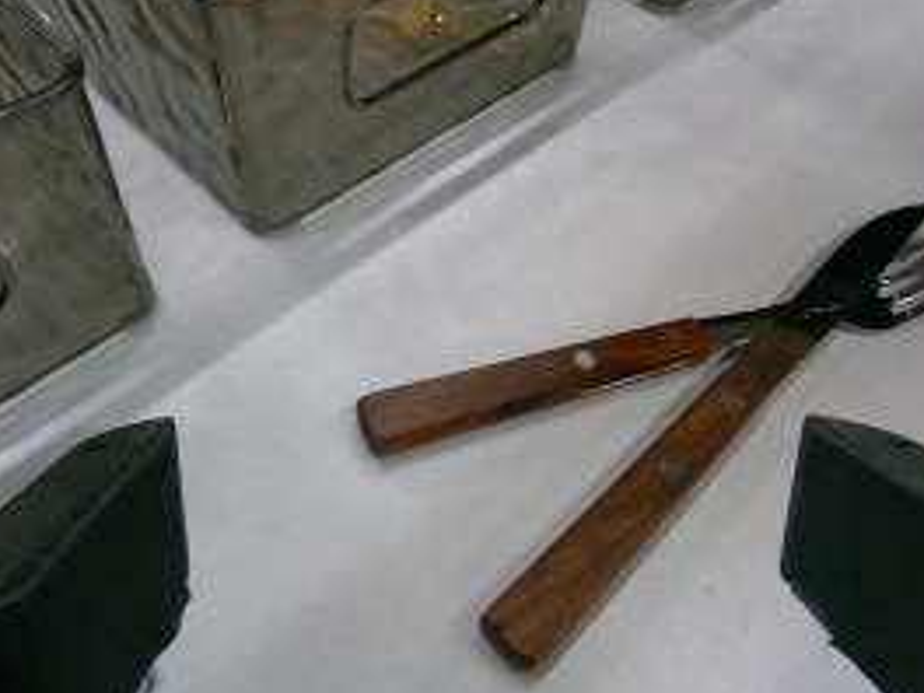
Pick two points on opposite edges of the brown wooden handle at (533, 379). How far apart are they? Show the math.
True size ~ 9.8 cm
Opposite edges: (361, 429), (701, 332)
Apparent size = sqrt((701 - 361)**2 + (429 - 332)**2) = 354 px
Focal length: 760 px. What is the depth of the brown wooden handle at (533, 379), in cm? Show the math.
Depth = focal length * true size / apparent size = 760 * 9.8 / 354 = 21.0 cm
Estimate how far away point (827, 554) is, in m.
0.090
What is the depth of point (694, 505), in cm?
19.4
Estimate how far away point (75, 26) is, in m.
0.243
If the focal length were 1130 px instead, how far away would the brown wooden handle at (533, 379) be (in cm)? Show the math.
Depth = focal length * true size / apparent size = 1130 * 9.8 / 354 = 31.3 cm
